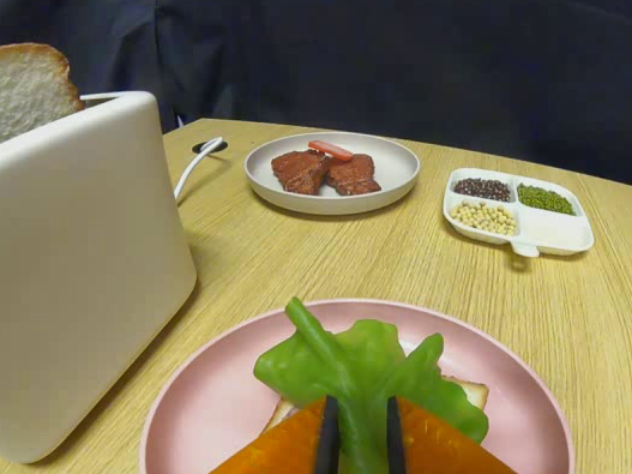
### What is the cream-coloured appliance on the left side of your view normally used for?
It is normally used for toasting slices of bread.

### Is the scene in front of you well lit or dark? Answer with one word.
Lit

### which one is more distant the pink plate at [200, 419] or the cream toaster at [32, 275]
The pink plate

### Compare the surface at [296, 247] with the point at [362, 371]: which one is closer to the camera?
The point at [362, 371]

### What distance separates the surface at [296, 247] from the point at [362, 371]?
21 centimetres

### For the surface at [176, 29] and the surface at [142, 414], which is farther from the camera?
The surface at [176, 29]

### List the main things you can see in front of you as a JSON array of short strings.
["toaster", "bread", "pink plate", "green leafy food", "bowl of brown meat-like pieces", "white divided tray", "wooden table", "dark backdrop", "orange gripper fingers"]

